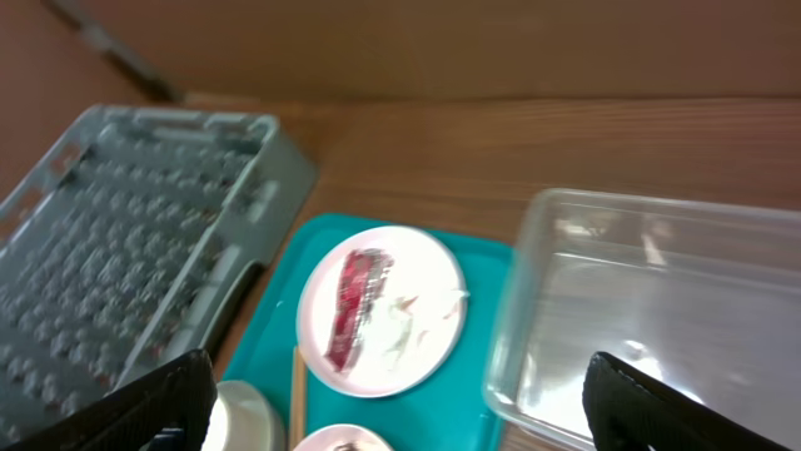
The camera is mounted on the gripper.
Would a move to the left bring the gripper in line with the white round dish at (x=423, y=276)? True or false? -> False.
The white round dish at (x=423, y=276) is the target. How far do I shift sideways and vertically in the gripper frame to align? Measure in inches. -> It's 1.0 in right and 6.4 in down in the gripper's frame.
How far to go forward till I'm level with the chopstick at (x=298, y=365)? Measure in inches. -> 10.5 in more.
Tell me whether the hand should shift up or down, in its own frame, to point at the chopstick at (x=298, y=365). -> For pointing at the chopstick at (x=298, y=365), the required vertical shift in the gripper's frame is down.
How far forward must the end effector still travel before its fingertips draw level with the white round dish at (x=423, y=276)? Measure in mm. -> Around 306 mm forward.
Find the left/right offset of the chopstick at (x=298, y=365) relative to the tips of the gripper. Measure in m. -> Close to 0.110 m left.
